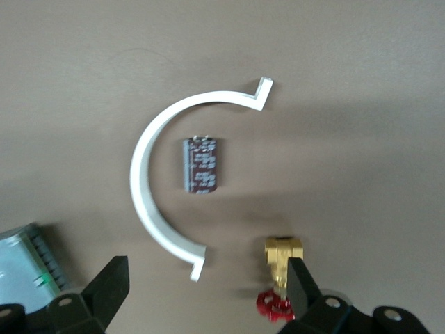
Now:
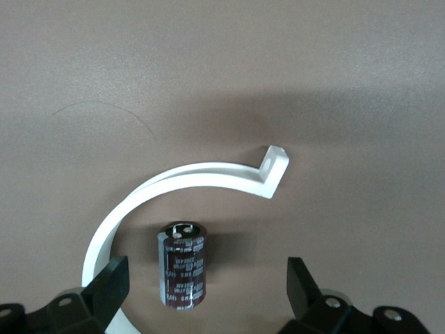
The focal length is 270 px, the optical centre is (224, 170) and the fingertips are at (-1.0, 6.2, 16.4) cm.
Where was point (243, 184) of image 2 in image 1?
[241, 99]
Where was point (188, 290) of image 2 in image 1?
[204, 178]
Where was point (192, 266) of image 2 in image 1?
[207, 160]
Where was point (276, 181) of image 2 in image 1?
[264, 96]
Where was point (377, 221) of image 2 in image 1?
[344, 136]
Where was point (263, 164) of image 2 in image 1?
[256, 91]
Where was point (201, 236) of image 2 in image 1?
[214, 140]
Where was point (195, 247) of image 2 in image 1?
[209, 146]
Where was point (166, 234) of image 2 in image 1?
[189, 139]
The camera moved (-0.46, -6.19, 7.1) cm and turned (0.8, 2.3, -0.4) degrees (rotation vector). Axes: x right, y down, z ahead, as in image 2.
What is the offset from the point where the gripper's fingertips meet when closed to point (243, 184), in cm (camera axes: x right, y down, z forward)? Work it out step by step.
Match in image 1: (241, 99)
Lens distortion: small
With the camera's turn undone = (241, 99) rotated by (-0.8, -2.3, 0.4) degrees = (231, 103)
Parallax in y = 103 - 184 = -81 px
Pixels from centre = 103 - 170 = -67 px
Depth = (focal length · move down - pixels from centre · move ahead) / parallax = (270 · (-6.19) - (-67) · 7.1) / (-81) = (-1671.3 - (-475.7)) / (-81) = -1195.6 / (-81) = 14.8 cm
Right of the camera = (x - centre x) · depth / focal length = (243 - 224) · 14.8 / 270 = 1.0 cm
Down from the camera = (y - centre y) · depth / focal length = (184 - 170) · 14.8 / 270 = 0.8 cm
From the fingertips = (right, down, depth) - fingertips = (1.0, 0.8, 14.8) - (-1.0, 6.2, 16.4) = (2.0, -5.4, -1.6) cm
Would closing now pinch that exact spot? no
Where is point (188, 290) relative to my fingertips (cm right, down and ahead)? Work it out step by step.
Match in image 1: (204, 178)
Lens distortion: small
With the camera's turn undone = (204, 178) rotated by (-0.8, -2.3, 0.4) degrees = (193, 182)
Parallax in y = 182 - 290 = -108 px
Pixels from centre = 182 - 170 = 12 px
Depth = (focal length · move down - pixels from centre · move ahead) / parallax = (270 · (-6.19) - 12 · 7.1) / (-108) = (-1671.3 - 85.2) / (-108) = -1756.5 / (-108) = 16.3 cm
Right of the camera = (x - centre x) · depth / focal length = (188 - 224) · 16.3 / 270 = -2.2 cm
Down from the camera = (y - centre y) · depth / focal length = (290 - 170) · 16.3 / 270 = 7.2 cm
From the fingertips = (right, down, depth) - fingertips = (-2.2, 7.2, 16.3) - (-1.0, 6.2, 16.4) = (-1.2, 1.0, -0.1) cm
Would closing now pinch that exact spot? maybe
